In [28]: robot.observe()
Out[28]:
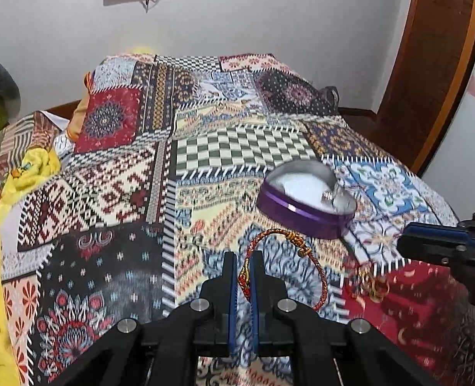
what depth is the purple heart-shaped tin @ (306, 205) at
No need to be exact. I'd estimate 207 mm.
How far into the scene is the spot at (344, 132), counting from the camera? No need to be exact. About 436 mm.
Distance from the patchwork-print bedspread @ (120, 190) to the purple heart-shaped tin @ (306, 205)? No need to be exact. It comes to 202 mm.
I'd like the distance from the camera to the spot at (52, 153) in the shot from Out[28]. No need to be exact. Roughly 485 mm from the viewpoint.
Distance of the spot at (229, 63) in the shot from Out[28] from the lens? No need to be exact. 780 mm, roughly.
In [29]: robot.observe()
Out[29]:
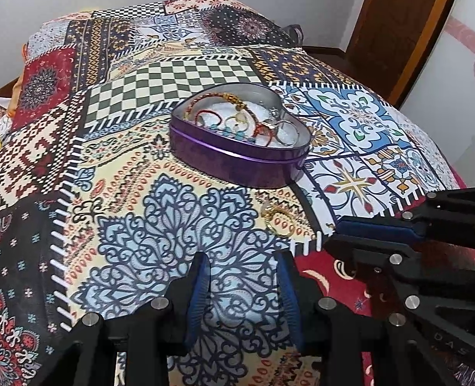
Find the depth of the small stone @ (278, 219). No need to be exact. That's 148 mm.
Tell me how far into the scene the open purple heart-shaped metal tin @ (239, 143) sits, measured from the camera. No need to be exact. It's 140 mm away.
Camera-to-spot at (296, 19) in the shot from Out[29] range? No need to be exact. 1445 mm or so.
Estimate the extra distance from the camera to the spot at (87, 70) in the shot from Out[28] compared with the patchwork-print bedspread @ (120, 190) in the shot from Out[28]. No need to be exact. My estimate is 853 mm.
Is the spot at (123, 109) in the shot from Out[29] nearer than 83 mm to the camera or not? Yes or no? no
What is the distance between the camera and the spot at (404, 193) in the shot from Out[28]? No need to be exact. Approximately 301 mm.
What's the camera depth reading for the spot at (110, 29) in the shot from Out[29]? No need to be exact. It's 426 mm away.
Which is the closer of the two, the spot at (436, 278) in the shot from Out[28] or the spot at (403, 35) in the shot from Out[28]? The spot at (436, 278) in the shot from Out[28] is the nearer one.
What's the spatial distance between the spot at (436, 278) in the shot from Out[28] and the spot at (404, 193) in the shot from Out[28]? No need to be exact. They're about 175 mm apart.
